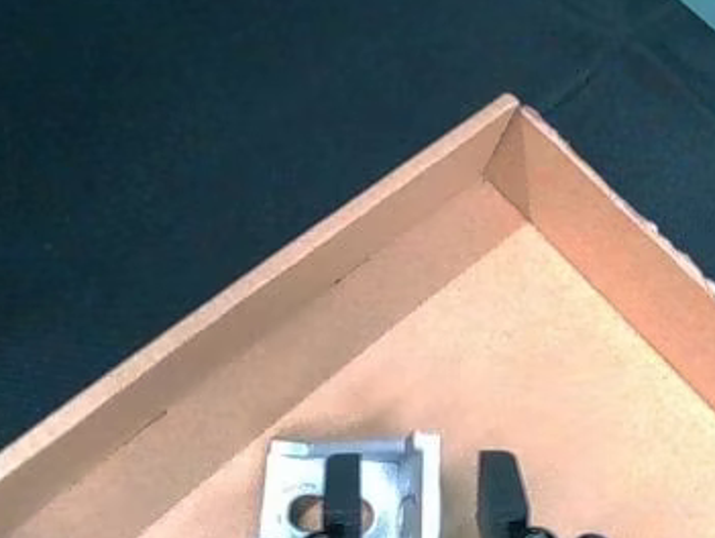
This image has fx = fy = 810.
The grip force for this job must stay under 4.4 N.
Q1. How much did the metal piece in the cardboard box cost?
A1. Can't tell from the photo.

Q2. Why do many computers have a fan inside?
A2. The fan moves air to carry heat away from parts such as the processor.

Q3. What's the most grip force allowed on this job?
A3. The grip force must stay under 4.4 N.

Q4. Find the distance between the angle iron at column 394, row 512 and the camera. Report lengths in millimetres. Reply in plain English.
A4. The estimated depth of the angle iron at column 394, row 512 from the camera is 208mm.

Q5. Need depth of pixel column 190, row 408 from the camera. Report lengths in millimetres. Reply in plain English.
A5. Pixel column 190, row 408 has a depth from the camera of 228mm.

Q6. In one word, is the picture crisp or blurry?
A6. Blurry

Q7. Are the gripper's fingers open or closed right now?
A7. The gripper is open, with a clear gap between its two dark fingers.

